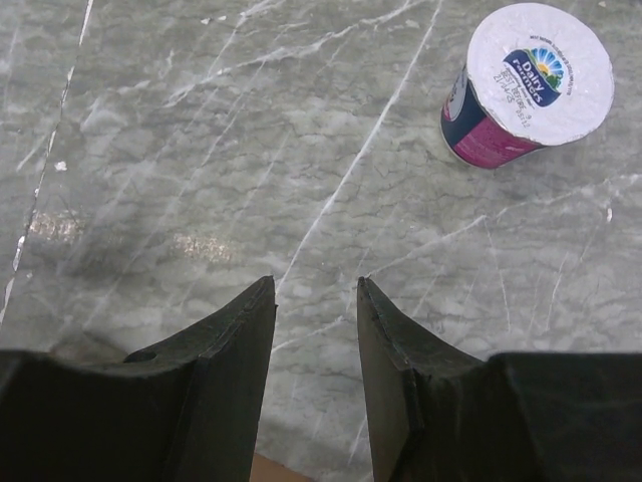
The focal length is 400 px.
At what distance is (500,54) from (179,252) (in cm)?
19.1

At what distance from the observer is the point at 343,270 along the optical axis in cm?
22.4

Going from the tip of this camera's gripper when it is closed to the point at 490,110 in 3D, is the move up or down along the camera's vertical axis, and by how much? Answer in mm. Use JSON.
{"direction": "up", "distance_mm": 76}

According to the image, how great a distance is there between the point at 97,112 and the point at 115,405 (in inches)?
9.02

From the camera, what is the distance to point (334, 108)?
24.1cm

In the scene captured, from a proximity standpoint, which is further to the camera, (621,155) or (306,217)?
(621,155)

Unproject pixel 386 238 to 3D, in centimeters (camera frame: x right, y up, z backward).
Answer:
(3.4, 0.0, -23.0)

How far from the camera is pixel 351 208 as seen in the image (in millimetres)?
231

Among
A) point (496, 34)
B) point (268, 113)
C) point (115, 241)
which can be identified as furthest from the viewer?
point (268, 113)

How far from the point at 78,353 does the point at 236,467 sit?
156mm

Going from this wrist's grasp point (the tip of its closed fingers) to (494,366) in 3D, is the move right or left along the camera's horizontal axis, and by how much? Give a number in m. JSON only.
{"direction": "right", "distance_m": 0.020}

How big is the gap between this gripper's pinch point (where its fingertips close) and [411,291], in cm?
9.4

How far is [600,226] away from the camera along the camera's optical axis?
0.803ft

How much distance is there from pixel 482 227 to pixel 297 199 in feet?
0.366

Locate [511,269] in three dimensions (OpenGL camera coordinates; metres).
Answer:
(0.109, -0.018, -0.234)

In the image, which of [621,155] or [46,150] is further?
[621,155]

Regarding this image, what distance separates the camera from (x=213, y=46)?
24.0 cm

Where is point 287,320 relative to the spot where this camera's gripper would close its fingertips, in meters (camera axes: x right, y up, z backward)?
(-0.017, -0.026, -0.067)

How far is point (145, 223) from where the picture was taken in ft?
0.715

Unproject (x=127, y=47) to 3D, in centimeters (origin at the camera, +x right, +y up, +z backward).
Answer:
(-12.1, 11.5, -23.5)

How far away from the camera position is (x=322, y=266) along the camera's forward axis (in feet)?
0.732

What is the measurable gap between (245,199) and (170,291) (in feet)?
0.214

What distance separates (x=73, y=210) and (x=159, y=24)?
124 millimetres

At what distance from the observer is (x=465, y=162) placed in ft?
0.798

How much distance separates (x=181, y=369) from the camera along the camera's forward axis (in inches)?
2.52

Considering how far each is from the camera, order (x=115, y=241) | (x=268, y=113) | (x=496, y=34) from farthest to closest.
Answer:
(x=268, y=113) → (x=115, y=241) → (x=496, y=34)

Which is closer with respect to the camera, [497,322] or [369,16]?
[497,322]
